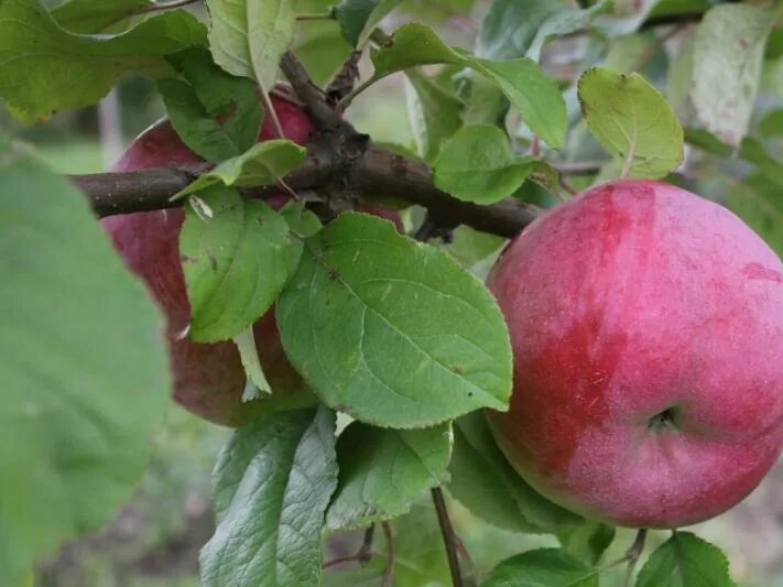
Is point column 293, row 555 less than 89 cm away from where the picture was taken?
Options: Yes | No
Yes

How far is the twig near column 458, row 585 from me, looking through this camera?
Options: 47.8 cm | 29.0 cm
47.8 cm

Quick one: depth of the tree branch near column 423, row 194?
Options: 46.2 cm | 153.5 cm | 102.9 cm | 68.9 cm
46.2 cm

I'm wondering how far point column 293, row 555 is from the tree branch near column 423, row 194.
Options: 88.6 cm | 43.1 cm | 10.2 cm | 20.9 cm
10.2 cm

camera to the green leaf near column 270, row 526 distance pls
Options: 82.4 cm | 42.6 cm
42.6 cm

